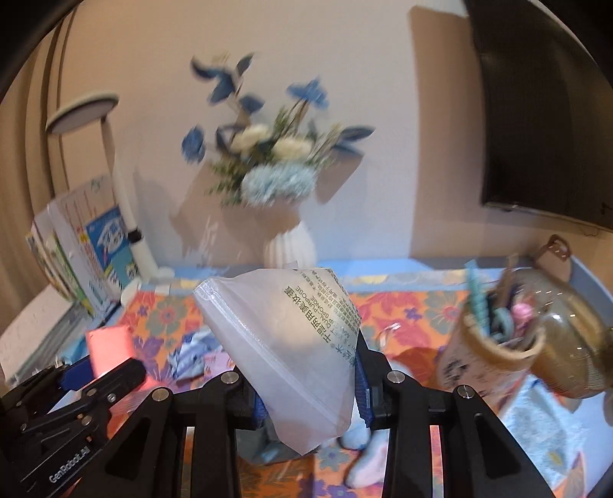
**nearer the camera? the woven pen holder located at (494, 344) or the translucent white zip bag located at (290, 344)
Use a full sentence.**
Measured from the camera, the closer of the woven pen holder located at (494, 344) and the translucent white zip bag located at (290, 344) is the translucent white zip bag.

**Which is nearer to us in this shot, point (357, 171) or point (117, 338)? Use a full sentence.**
In the comparison between point (357, 171) and point (117, 338), the closer to the camera is point (117, 338).

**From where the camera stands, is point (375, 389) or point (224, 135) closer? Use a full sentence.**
From the camera's viewpoint, the closer of point (375, 389) and point (224, 135) is point (375, 389).

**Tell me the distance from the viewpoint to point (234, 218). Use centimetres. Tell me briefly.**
Point (234, 218) has a depth from the camera of 46.6 centimetres.

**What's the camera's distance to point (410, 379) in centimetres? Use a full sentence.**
From the look of it, point (410, 379) is 7.3 centimetres from the camera.

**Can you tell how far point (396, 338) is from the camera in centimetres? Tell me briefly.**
From the lens, point (396, 338) is about 29.8 centimetres away.

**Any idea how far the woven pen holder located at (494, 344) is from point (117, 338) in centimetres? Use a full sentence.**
distance from the woven pen holder located at (494, 344) to point (117, 338) is roughly 28.6 centimetres

